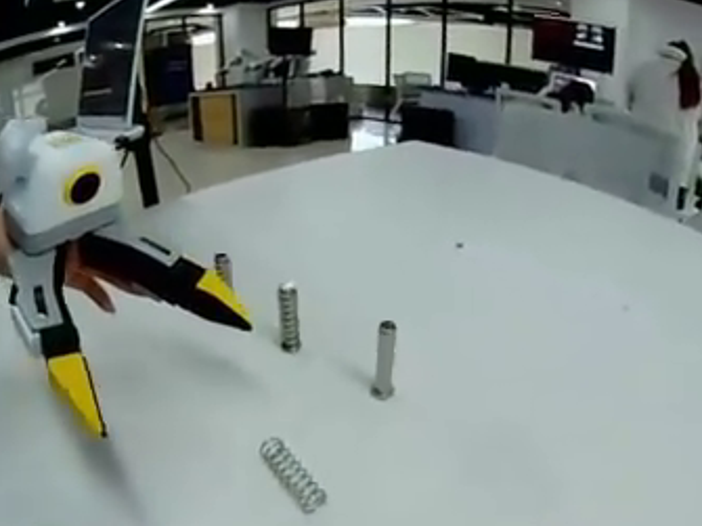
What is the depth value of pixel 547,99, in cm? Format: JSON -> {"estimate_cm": 221.3}
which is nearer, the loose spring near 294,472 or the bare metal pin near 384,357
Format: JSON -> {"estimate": "loose spring"}
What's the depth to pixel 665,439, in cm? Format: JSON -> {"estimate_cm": 26.4}
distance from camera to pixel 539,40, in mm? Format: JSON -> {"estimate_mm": 2894}
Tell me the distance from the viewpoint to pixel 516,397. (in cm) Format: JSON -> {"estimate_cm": 30.8}
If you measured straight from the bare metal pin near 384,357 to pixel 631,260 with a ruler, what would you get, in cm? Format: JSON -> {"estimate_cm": 49.3}
